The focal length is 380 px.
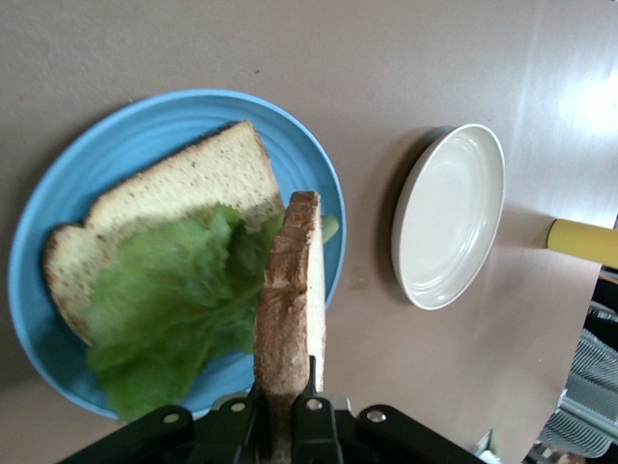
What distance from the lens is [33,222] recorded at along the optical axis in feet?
0.518

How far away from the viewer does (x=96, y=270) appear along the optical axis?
18.2 centimetres

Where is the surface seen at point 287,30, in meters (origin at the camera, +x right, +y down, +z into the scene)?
(-0.016, -0.131, 0.237)

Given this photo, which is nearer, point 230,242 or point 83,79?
point 83,79

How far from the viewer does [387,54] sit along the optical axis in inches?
11.81

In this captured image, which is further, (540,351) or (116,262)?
(540,351)

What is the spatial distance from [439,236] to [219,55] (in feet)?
0.996

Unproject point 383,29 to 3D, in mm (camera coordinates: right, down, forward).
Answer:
(56, -161, 291)

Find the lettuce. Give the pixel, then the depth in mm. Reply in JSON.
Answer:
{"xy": [170, 310], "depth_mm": 196}

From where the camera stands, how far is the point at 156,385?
0.199 metres

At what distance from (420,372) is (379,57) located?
1.268 ft

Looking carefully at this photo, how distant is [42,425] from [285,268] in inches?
7.30

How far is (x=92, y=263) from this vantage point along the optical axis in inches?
7.08

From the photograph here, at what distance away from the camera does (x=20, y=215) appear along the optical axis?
6.90 inches

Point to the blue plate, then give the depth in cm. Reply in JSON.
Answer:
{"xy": [58, 192], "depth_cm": 16.6}

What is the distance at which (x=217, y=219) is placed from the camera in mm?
211

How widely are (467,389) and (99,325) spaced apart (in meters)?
0.607

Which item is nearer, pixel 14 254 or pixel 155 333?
pixel 14 254

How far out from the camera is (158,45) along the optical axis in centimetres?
19.3
